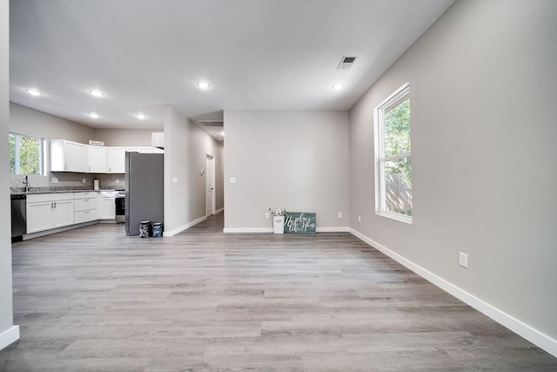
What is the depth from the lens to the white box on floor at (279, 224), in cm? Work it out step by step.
Edge pixels: (278, 215), (278, 234)
True span across the line of sight ≈ 37.9 cm
Apparent span = 234 − 215 = 19 px
Focal length ≈ 220 px
Depth = focal length × true span / apparent span = 220 × 37.9 / 19 = 438.8 cm
